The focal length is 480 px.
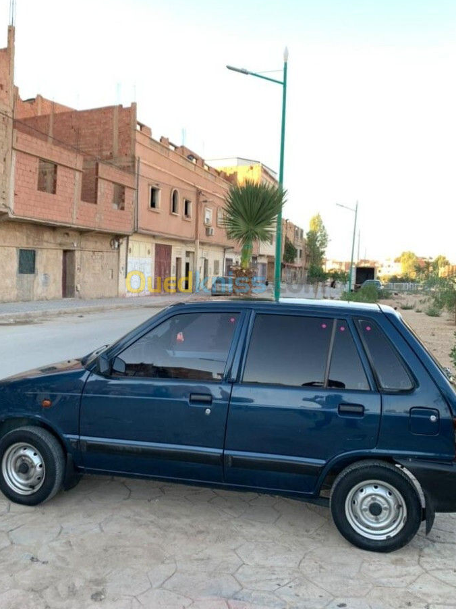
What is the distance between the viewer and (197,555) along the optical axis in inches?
118

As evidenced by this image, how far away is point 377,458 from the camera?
10.1ft

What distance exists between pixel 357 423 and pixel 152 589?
1.48 metres

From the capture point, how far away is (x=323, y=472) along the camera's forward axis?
3.10 m

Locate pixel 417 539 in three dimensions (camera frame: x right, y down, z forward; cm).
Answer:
(125, 155, 327)

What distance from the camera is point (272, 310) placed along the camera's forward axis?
3339 millimetres

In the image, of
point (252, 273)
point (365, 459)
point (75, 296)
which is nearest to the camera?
point (365, 459)

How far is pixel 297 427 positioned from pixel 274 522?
83 centimetres

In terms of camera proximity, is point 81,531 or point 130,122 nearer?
point 81,531

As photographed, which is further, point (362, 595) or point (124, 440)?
point (124, 440)

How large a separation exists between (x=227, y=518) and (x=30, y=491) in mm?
1407

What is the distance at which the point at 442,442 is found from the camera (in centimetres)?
296

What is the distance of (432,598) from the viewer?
2.67 metres

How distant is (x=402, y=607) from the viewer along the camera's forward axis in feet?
8.46

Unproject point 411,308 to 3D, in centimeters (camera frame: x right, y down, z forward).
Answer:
(993, 19, 2631)

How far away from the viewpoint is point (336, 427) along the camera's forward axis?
3.04 metres

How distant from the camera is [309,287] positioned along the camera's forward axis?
5288 centimetres

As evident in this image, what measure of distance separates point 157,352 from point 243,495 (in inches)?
53.3

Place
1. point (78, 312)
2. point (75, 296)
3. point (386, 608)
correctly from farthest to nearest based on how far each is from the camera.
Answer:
point (75, 296), point (78, 312), point (386, 608)

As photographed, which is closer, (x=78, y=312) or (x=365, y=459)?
(x=365, y=459)

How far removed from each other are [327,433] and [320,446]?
0.33 ft

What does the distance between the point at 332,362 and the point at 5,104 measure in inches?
729

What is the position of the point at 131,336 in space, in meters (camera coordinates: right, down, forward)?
(-0.68, 0.23, 3.44)
